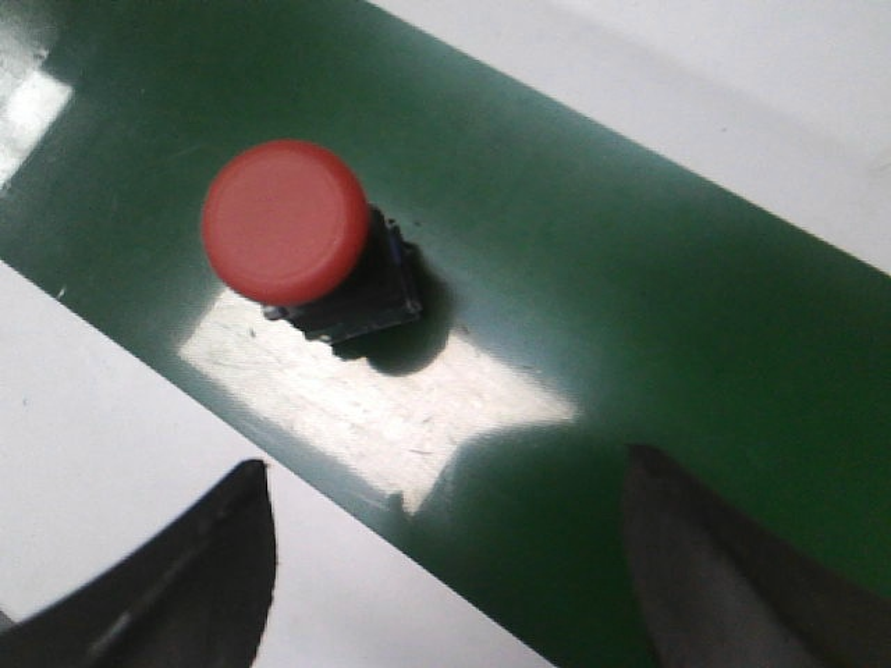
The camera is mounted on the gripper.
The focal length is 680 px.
- end effector centering move for the red button seen at (x=286, y=208): left by 1 inch and up by 2 inches
